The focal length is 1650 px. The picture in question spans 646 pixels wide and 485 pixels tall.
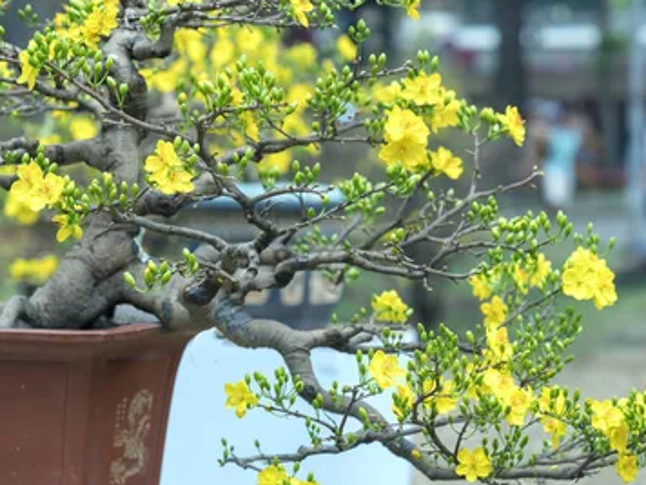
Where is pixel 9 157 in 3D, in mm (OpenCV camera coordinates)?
(-458, -125, 2394)

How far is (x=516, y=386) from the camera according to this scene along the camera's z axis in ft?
7.99

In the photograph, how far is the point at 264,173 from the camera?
260 cm

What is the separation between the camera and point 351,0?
254 centimetres

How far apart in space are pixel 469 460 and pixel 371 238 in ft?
1.68

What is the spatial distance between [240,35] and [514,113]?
1643mm

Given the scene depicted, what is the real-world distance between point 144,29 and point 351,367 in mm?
1316

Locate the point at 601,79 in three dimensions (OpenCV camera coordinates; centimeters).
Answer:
(525, -308, 3135)

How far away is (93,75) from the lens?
239 cm

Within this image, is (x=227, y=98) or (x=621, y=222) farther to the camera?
(x=621, y=222)

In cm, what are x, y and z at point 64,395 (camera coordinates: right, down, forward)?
(-39, 23, 249)

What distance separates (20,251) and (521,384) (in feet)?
21.4

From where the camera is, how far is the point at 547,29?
2006 inches

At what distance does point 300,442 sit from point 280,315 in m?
0.81

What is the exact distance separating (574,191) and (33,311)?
81.4 ft

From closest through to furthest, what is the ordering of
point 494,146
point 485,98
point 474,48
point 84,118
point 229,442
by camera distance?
point 229,442, point 84,118, point 494,146, point 485,98, point 474,48

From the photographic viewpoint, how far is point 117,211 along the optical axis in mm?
2380

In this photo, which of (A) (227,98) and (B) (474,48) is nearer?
(A) (227,98)

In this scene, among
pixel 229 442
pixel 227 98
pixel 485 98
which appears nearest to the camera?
pixel 227 98

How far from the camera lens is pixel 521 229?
2.44 meters

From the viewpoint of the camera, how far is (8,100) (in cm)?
311

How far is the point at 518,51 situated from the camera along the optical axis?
71.8ft

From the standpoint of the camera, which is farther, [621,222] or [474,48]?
[474,48]
